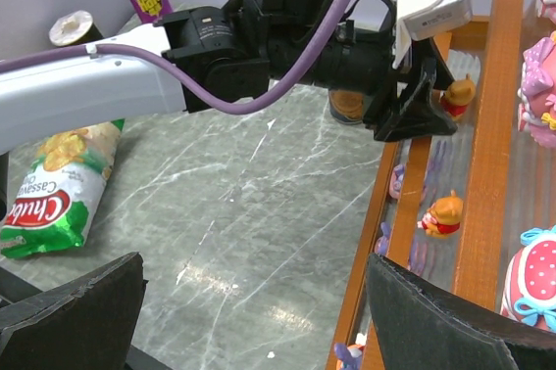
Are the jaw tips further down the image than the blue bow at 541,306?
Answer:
No
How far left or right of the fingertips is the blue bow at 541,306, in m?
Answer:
Right: 0.109 m
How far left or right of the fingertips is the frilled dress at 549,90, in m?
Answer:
Right: 0.148 m
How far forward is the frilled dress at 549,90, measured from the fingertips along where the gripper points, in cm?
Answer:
9.3 cm
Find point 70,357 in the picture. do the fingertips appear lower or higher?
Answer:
Higher
